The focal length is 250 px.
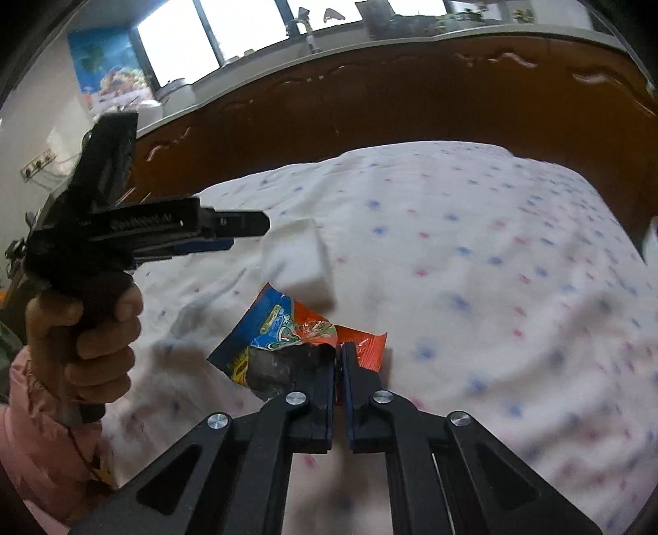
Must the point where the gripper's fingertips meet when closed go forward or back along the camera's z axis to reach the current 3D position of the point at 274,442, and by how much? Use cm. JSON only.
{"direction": "back", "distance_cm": 7.3}

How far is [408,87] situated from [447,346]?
1521 mm

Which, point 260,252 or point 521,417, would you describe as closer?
point 521,417

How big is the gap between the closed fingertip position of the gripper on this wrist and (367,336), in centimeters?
1.9

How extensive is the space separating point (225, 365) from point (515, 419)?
0.507 feet

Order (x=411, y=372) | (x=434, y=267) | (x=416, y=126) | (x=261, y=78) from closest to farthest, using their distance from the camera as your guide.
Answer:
1. (x=411, y=372)
2. (x=434, y=267)
3. (x=261, y=78)
4. (x=416, y=126)

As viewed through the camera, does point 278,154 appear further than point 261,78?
Yes

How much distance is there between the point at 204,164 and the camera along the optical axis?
1189mm

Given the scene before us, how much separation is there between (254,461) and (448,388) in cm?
11.3

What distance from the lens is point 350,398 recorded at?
7.9 cm

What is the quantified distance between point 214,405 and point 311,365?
10.8cm

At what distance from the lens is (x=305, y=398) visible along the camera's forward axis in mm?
77

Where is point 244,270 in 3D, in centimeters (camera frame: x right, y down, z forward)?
(-9.2, -1.3, 24.9)

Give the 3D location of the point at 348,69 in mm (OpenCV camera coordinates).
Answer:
(75, -1165, 1020)

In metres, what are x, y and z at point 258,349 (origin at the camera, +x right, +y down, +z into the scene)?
(-0.035, 0.031, 0.112)

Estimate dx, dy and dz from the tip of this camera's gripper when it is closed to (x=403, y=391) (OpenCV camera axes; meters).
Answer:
(0.038, 0.026, 0.003)

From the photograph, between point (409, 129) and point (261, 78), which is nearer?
point (261, 78)

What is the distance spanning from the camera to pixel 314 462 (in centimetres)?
11.5

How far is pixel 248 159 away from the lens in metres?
1.396

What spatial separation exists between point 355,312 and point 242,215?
0.334 feet

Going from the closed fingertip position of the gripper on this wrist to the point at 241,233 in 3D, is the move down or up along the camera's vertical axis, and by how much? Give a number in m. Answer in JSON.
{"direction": "up", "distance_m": 0.069}

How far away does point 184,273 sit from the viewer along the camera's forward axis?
291 mm

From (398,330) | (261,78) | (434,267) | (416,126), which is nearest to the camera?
(398,330)

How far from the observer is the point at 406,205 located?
0.247 metres

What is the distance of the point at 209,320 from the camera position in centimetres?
21.5

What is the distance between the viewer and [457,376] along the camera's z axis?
0.126 m

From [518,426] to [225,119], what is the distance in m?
1.700
